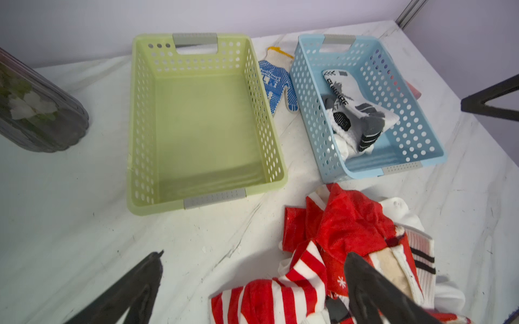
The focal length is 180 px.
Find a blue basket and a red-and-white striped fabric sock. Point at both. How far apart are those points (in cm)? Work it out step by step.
Blue basket: pixel (408, 147), depth ≈ 37.9 cm
Red-and-white striped fabric sock: pixel (282, 299), depth ≈ 22.3 cm
Gap across the image ≈ 34.0 cm
Depth gap = 37.9 - 22.3 = 15.6 cm
Straight-line distance = sqrt(gap across the image^2 + depth gap^2) = sqrt(34.0^2 + 15.6^2) = 37.4 cm
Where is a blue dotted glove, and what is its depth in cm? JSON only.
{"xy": [274, 66], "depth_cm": 44.0}
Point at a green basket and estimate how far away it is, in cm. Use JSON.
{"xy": [206, 155], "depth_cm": 33.9}
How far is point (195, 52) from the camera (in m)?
0.361
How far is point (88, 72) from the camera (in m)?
0.370
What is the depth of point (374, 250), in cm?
23.2
